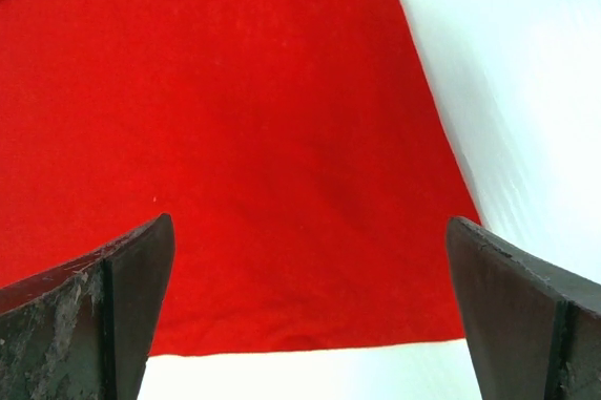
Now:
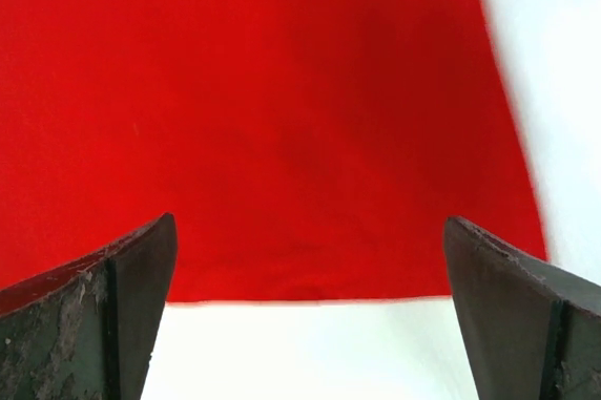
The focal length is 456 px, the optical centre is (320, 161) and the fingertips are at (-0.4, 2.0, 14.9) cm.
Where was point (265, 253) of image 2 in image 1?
[260, 306]
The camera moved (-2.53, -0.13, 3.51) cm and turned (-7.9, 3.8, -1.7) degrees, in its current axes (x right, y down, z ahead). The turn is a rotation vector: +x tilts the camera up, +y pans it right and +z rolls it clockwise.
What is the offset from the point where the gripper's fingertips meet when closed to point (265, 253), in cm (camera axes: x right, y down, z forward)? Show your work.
In image 1: (260, 306)
Lens distortion: small
Without the rotation = (260, 306) rotated by (7.9, -3.8, 1.7) degrees = (228, 238)
Disparity in x = 228 - 265 = -37 px
Pixels from centre = 228 - 320 = -92 px
Depth = (focal length · move right - pixels from centre · move ahead) / disparity = (456 · (-2.53) - (-92) · 3.51) / (-37) = (-1153.68 - (-322.92)) / (-37) = -830.76 / (-37) = 22.5 cm
Right of the camera = (x - centre x) · depth / focal length = (265 - 320) · 22.5 / 456 = -2.7 cm
Down from the camera = (y - centre y) · depth / focal length = (253 - 161) · 22.5 / 456 = 4.5 cm
Offset = (right, down, depth) - fingertips = (-2.7, 4.5, 22.5) - (-0.4, 2.0, 14.9) = (-2.3, 2.5, 7.6) cm
Would the fingertips close on that exact spot? no
